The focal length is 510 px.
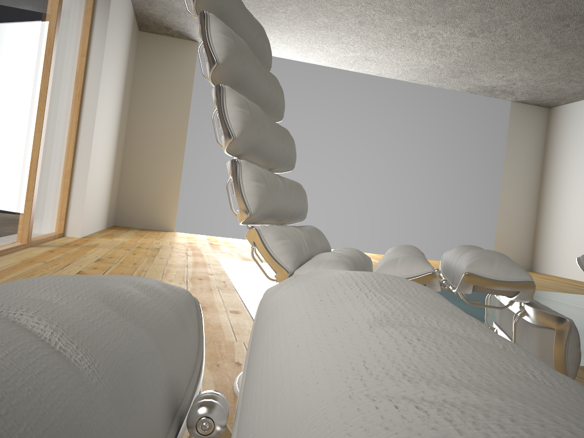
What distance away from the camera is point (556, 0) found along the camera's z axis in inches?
166

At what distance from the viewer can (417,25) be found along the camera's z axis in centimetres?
510

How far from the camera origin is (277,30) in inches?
225

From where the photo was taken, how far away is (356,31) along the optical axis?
215 inches

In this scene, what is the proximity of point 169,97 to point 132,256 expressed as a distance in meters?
3.49

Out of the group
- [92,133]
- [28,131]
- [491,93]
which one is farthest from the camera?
[491,93]

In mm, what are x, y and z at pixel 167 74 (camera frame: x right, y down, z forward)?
(-1577, -1638, 6397)

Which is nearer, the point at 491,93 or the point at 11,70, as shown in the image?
the point at 11,70

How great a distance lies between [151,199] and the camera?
251 inches

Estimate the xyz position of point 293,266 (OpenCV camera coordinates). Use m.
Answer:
(0.00, 0.12, 1.00)

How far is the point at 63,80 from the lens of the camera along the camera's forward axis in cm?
366

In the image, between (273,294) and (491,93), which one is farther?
(491,93)

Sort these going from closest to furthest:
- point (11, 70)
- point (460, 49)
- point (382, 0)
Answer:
point (11, 70), point (382, 0), point (460, 49)

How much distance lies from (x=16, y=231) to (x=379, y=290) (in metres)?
3.28

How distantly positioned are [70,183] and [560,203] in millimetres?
6328

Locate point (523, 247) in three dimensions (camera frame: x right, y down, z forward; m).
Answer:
(3.44, 0.64, 7.50)

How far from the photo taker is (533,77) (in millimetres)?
6258

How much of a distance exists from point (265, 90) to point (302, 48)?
515 cm

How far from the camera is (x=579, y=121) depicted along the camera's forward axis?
6.95 metres

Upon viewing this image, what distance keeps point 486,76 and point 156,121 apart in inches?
166

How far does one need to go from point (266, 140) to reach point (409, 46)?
5.00 m

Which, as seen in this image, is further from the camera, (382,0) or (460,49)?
(460,49)

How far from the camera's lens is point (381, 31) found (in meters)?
5.36
